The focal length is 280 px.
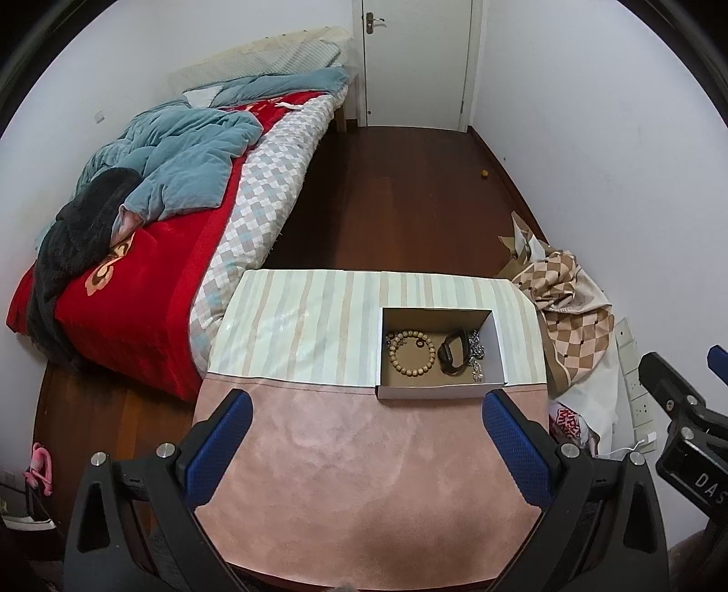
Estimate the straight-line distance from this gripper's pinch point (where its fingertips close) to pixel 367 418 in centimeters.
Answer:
28.4

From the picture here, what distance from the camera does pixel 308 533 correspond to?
290 mm

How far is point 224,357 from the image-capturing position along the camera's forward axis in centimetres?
43.6

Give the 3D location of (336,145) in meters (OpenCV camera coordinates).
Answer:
(-0.214, -1.177, 1.766)

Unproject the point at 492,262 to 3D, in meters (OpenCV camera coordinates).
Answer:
(0.560, -0.209, 1.142)

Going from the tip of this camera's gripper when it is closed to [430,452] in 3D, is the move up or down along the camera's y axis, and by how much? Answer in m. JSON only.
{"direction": "down", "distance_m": 0.170}

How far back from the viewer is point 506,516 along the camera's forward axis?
288mm

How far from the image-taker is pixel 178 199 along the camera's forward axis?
57.2 cm

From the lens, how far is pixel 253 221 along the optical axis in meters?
0.614

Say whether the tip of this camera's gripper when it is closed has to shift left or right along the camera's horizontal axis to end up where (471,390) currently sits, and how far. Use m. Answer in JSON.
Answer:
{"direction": "right", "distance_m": 0.146}

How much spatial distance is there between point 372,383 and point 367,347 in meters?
0.062

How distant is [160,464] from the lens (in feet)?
0.186

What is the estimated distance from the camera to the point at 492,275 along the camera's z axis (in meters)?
1.103

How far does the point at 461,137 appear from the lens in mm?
1892

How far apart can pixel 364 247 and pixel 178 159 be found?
825mm

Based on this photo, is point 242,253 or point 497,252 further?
point 497,252

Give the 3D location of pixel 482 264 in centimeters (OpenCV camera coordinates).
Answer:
(50.5, -19.2, 113.3)

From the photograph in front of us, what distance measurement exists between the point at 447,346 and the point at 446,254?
2.761 ft

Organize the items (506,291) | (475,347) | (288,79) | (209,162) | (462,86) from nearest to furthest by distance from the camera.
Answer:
(475,347)
(506,291)
(209,162)
(288,79)
(462,86)

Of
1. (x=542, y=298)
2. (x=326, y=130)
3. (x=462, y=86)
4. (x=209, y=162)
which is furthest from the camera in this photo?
(x=462, y=86)

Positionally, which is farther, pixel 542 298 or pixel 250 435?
pixel 542 298

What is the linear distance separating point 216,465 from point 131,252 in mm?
757

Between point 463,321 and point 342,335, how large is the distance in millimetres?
199

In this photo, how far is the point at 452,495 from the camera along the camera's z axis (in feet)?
1.040

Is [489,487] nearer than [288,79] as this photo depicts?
Yes

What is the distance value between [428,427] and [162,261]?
625mm

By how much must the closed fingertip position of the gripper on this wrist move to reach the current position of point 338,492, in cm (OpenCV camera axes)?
(-3.8, 21.9, 19.6)
